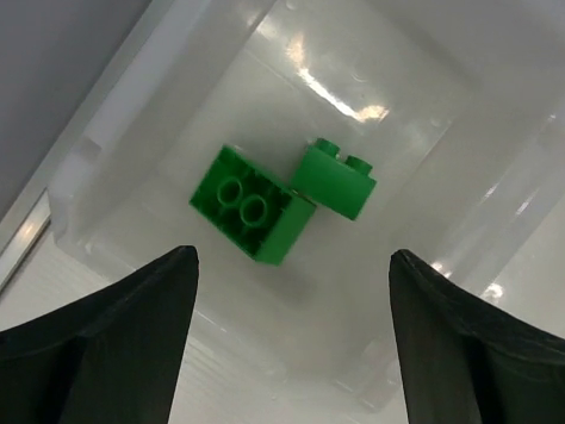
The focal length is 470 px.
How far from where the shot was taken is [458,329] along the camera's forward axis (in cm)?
8.2

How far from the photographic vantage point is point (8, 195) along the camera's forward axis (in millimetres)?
233

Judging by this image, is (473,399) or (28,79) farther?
(28,79)

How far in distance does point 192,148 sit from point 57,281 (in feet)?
0.315

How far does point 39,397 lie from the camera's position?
0.220 ft

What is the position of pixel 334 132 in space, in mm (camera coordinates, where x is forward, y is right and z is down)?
(216, 24, -37)

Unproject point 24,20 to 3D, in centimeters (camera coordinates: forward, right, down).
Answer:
(17.9, -9.8, -7.3)

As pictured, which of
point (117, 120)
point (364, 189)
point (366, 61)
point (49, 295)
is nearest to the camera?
point (117, 120)

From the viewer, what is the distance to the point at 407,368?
0.120 meters

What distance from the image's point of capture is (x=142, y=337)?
0.344 ft

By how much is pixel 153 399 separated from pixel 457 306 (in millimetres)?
73

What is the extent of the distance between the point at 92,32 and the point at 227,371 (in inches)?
6.91

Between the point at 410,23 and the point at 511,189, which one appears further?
the point at 410,23

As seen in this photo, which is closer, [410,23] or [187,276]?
[187,276]

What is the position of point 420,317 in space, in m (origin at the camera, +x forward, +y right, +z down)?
(0.106, 0.032, 0.024)

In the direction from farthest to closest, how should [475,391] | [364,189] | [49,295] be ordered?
[49,295] > [364,189] > [475,391]

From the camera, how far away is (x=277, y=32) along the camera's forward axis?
0.684 feet

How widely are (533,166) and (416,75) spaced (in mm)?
87

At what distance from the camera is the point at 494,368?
6.3 cm

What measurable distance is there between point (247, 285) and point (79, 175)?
0.109 meters

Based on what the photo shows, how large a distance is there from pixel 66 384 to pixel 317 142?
153 mm

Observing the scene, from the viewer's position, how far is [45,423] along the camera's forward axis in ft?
0.225

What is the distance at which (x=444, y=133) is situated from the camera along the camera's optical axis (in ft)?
0.705
